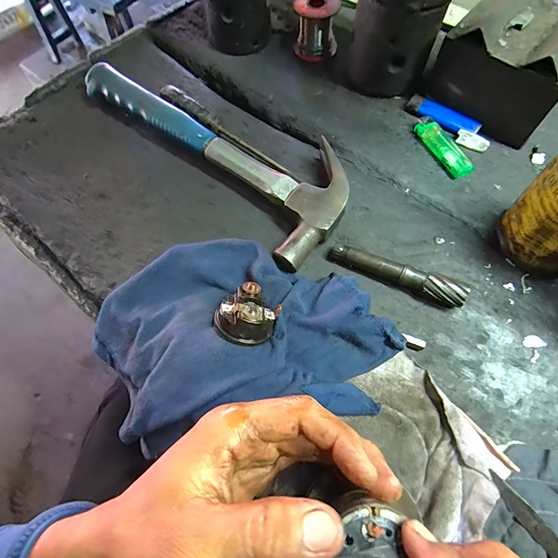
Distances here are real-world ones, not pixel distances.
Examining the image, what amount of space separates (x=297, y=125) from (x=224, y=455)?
358 mm

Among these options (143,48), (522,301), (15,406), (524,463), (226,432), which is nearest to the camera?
(226,432)

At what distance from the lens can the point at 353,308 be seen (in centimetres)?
27.9

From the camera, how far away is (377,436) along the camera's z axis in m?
0.257

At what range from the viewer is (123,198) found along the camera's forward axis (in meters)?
0.370

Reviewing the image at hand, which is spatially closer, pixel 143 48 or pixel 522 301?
pixel 522 301

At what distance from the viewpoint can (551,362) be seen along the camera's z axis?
0.283 metres

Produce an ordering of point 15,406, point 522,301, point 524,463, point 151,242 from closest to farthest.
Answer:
point 524,463
point 522,301
point 151,242
point 15,406

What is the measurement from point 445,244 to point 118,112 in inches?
15.26

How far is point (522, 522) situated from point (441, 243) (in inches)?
8.51

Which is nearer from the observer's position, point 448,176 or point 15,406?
point 448,176

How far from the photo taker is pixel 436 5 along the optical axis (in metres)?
0.331

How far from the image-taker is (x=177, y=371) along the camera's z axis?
0.270m

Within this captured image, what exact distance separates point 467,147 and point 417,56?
110 mm

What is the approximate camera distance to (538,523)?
0.746 ft

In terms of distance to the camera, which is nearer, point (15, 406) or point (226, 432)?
point (226, 432)

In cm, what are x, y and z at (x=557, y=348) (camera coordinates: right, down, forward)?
(22.6, 5.6, 28.7)

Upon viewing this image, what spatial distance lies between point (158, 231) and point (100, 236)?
5.6 cm

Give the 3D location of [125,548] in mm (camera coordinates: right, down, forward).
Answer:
(-71, 125, 164)

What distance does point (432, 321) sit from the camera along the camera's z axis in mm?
302

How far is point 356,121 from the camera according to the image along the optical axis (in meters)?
0.399

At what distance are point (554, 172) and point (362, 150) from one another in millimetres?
176

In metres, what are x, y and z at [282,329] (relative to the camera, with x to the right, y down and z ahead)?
(0.003, 0.040, 0.282)
